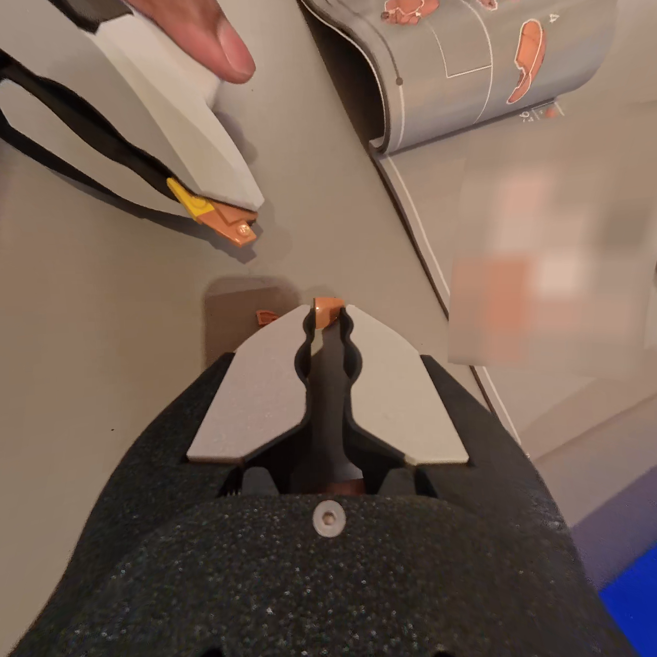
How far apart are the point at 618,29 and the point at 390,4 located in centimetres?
17.8

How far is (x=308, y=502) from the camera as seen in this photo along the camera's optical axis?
52 mm

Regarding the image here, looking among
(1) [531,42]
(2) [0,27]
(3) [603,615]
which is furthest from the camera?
(1) [531,42]

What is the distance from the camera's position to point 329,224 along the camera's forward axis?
0.506ft

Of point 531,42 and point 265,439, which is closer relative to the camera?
point 265,439

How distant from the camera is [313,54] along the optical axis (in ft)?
0.545

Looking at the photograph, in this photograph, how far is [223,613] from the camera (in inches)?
1.55

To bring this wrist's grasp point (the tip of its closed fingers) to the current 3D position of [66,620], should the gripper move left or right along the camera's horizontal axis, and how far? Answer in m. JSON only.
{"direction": "left", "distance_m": 0.039}

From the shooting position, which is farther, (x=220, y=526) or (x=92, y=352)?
(x=92, y=352)

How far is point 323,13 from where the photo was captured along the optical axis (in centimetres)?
14.9

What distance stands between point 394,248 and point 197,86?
10.9cm

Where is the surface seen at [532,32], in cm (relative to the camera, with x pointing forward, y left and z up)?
(13.2, -9.8, 14.2)

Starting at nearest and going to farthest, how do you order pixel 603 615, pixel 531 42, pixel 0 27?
1. pixel 603 615
2. pixel 0 27
3. pixel 531 42

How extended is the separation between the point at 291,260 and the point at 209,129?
0.070 metres

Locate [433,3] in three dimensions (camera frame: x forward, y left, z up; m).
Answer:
(0.137, -0.052, 0.162)

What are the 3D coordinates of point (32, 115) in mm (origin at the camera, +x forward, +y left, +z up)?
(95, 102, 73)

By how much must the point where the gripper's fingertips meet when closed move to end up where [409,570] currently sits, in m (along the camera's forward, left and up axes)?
(-0.100, -0.013, -0.048)

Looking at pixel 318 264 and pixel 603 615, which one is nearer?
pixel 603 615

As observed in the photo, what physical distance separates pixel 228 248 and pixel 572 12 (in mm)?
205

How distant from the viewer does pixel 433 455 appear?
6.4cm

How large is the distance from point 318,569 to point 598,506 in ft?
0.623

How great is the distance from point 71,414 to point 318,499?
0.469 ft

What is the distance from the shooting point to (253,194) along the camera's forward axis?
0.103 metres

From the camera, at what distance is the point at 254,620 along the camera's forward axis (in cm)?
3.9

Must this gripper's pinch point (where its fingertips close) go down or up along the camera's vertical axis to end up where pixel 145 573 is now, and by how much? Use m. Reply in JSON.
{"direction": "down", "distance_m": 0.048}

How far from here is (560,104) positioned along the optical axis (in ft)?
0.569

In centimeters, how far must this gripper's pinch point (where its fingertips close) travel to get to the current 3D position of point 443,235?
7.9
